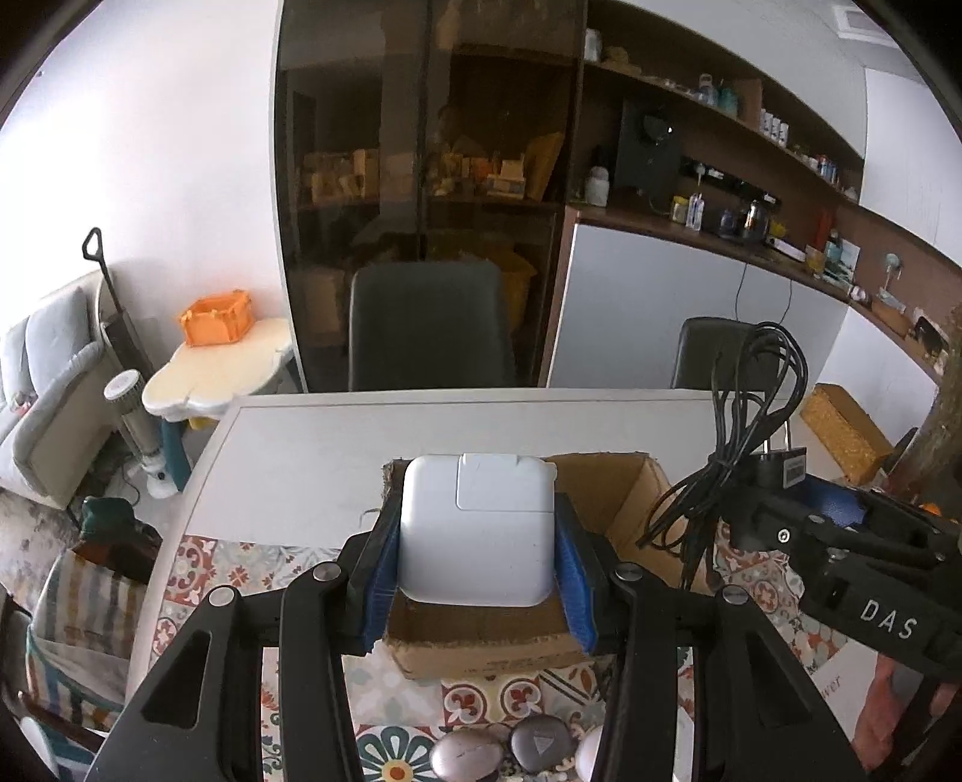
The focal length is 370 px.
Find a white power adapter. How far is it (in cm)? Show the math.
Location: (478, 536)
Edges: (400, 528), (553, 532)
Span in the image = √((553 − 400)² + (532 − 528)²) = 153 px
Real span ≈ 4.2 cm
Distance from the camera = focal length × real span ÷ span in the image = 370 × 4.2 ÷ 153 = 10.2 cm
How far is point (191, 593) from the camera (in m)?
0.293
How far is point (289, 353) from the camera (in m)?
1.180
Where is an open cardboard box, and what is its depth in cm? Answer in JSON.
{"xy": [626, 494], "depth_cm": 32.9}
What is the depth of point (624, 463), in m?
0.301
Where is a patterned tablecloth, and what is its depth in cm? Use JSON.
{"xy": [199, 566], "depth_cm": 32.3}
